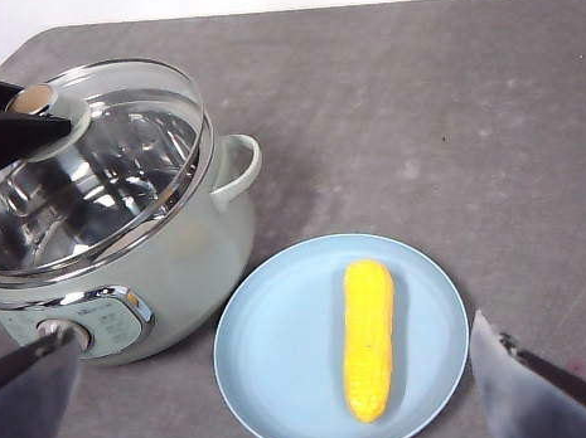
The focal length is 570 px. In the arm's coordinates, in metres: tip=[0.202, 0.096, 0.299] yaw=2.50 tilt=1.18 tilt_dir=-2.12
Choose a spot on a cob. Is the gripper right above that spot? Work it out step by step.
Cob: at (369, 337)
Going straight down, the gripper lands: below the image
Gap right in the image ≈ 0.014 m
Gap up in the image ≈ 0.165 m
Image right, in the arm's axes = (cos(yaw), sin(yaw)) = (cos(2.50), sin(2.50)) = (-0.801, 0.598)
Image up, in the arm's axes = (-sin(yaw), cos(yaw)) = (-0.598, -0.801)
Move = gap right × image right + gap up × image up = 0.014 × (-0.801, 0.598) + 0.165 × (-0.598, -0.801) = (-0.110, -0.124) m
Target = tip + move = (0.202, 0.096) + (-0.110, -0.124) = (0.092, -0.028) m
Length of the move = √((-0.110)² + (-0.124)²) = 0.166 m
Lined up (within 0.02 m)? 0.166 ≥ 0.02, so no
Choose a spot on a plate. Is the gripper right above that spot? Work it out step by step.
Plate: at (282, 361)
Going straight down, the gripper lands: below the image
Gap right in the image ≈ -0.057 m
Gap up in the image ≈ 0.176 m
Image right, in the arm's axes = (cos(yaw), sin(yaw)) = (cos(2.50), sin(2.50)) = (-0.801, 0.598)
Image up, in the arm's axes = (-sin(yaw), cos(yaw)) = (-0.598, -0.801)
Move = gap right × image right + gap up × image up = -0.057 × (-0.801, 0.598) + 0.176 × (-0.598, -0.801) = (-0.060, -0.175) m
Target = tip + move = (0.202, 0.096) + (-0.060, -0.175) = (0.142, -0.079) m
Length of the move = √((-0.060)² + (-0.175)²) = 0.185 m
Lined up (within 0.02 m)? 0.185 ≥ 0.02, so no
